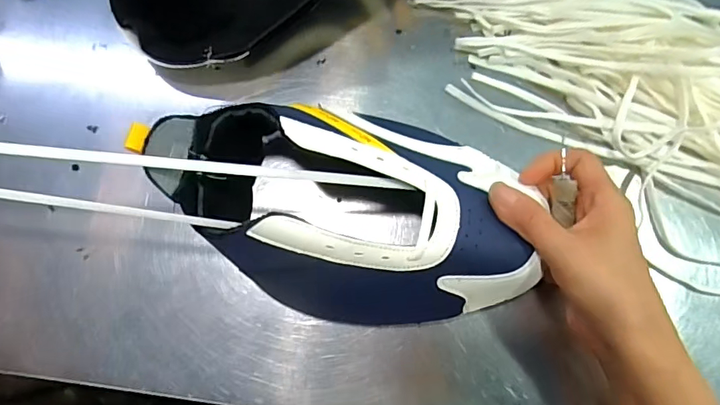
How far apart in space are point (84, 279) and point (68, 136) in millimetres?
113

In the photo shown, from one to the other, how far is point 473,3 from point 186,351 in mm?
346

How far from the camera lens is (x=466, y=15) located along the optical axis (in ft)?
1.240

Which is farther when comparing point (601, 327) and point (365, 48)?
point (365, 48)

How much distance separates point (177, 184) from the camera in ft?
0.970

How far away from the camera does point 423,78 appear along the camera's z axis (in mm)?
381

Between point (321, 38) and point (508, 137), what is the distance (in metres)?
0.182

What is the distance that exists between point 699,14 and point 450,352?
323mm

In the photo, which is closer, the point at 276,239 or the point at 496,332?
the point at 276,239

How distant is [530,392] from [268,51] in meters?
0.335

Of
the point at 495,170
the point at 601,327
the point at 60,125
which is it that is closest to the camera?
the point at 601,327

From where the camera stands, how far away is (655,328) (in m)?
0.258

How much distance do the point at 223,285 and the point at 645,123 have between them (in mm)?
341

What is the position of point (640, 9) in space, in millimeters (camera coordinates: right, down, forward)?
(207, -142, 353)

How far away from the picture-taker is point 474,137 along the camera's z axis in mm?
373

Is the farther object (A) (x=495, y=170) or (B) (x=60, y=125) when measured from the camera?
(B) (x=60, y=125)

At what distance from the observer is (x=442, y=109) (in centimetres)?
37.8

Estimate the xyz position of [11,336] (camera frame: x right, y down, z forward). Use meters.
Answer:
(-0.252, 0.097, 0.345)

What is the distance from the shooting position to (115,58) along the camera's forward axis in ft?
1.268

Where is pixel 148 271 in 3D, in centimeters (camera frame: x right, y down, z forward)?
(-15.6, 5.1, 35.2)

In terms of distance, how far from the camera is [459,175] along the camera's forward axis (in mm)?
312

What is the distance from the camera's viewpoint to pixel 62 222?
0.358m

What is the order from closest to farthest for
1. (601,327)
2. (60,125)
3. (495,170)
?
(601,327), (495,170), (60,125)
